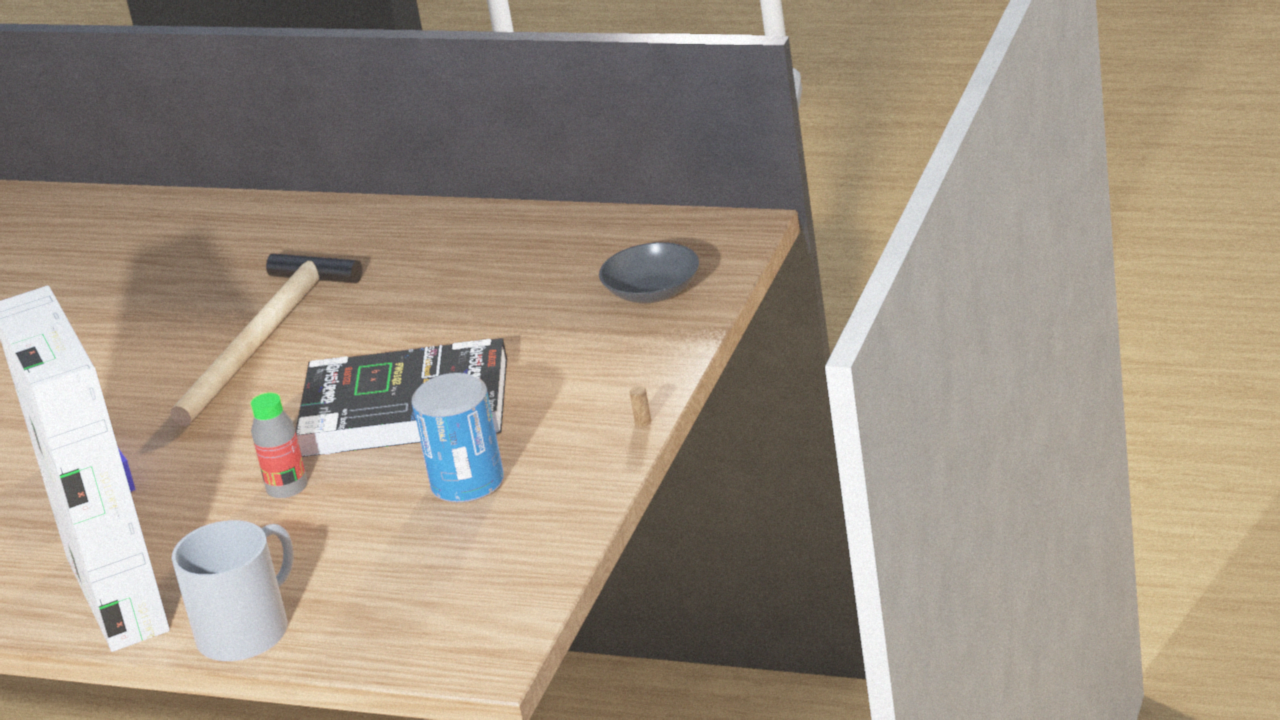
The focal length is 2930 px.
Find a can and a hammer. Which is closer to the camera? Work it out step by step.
Can: pixel (458, 437), depth: about 284.7 cm
Hammer: pixel (265, 322), depth: about 321.1 cm
Compare the depths: 284.7 < 321.1
Closer to the camera: can
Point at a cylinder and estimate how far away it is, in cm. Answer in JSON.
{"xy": [640, 406], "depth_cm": 294.8}
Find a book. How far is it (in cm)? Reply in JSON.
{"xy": [383, 394], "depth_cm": 303.5}
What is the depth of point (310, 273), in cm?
329.2
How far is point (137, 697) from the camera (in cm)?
383.0
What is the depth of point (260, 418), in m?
2.905
